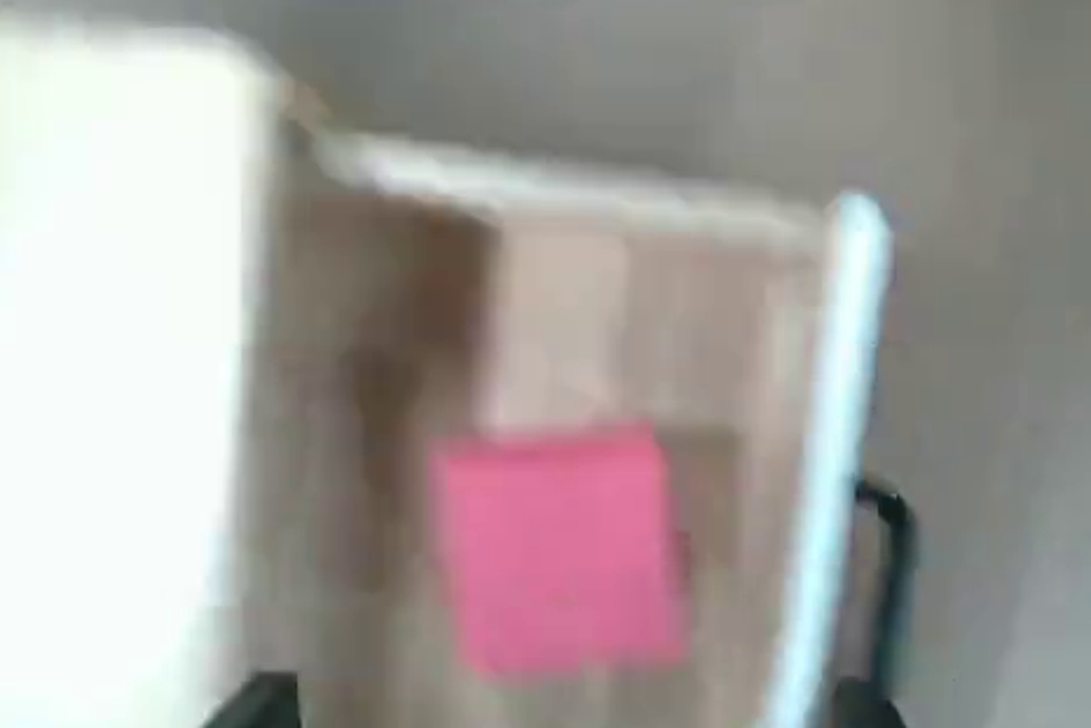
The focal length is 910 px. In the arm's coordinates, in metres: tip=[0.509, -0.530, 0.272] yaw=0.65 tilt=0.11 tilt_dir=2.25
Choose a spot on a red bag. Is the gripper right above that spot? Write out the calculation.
Red bag: at (565, 546)
Where the gripper would land: (598, 561)
Gap right in the image ~ -0.009 m
Gap up in the image ~ 0.004 m
Image right, in the arm's axes = (cos(yaw), sin(yaw)) = (cos(0.65), sin(0.65)) = (0.796, 0.605)
Image up, in the arm's axes = (-sin(yaw), cos(yaw)) = (-0.605, 0.796)
Move = gap right * image right + gap up * image up = -0.009 * (0.796, 0.605) + 0.004 * (-0.605, 0.796) = (-0.010, -0.002) m
Target = tip + move = (0.509, -0.530) + (-0.010, -0.002) = (0.499, -0.532) m
Distance to move = sqrt((-0.010)**2 + (-0.002)**2) = 0.010 m
Lined up (within 0.02 m)? 0.010 < 0.02, so yes
